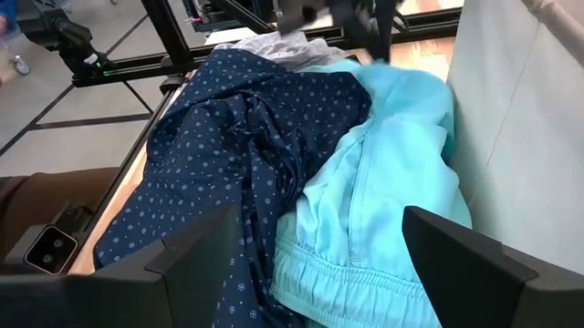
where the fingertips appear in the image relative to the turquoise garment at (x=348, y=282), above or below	Above.
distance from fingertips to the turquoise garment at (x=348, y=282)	11.3 cm.
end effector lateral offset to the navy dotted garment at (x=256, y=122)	4.9 cm left.
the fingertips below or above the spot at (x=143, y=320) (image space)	Above.
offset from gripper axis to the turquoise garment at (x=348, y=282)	2.7 cm right; 8.9 cm down.
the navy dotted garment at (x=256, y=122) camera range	30.9 cm.
